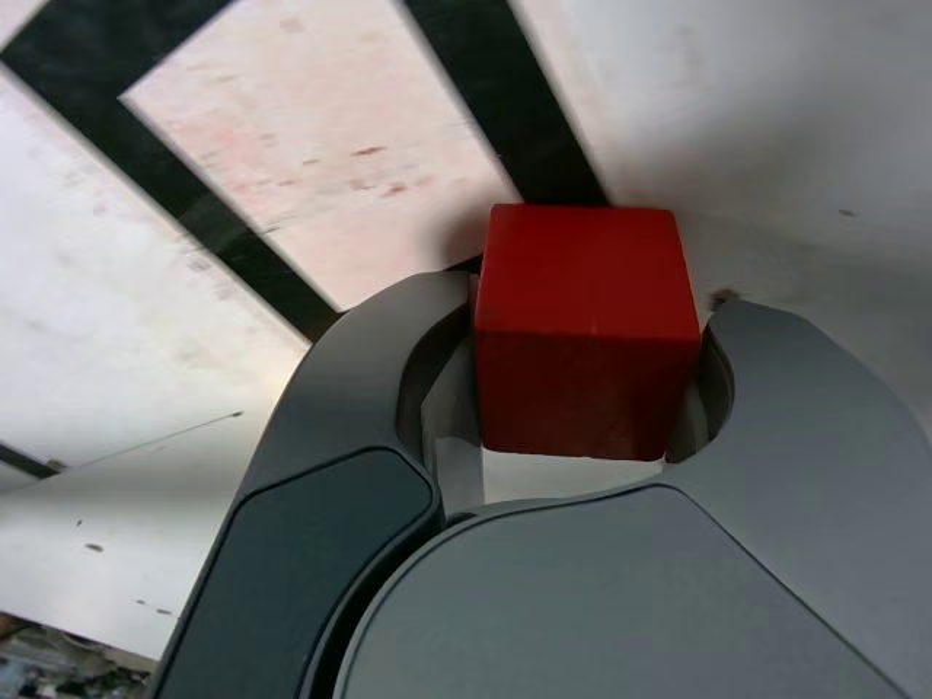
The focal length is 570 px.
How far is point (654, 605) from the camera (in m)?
0.053
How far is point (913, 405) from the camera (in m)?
0.163
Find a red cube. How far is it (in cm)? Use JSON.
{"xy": [587, 326], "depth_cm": 9.6}
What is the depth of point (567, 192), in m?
0.124
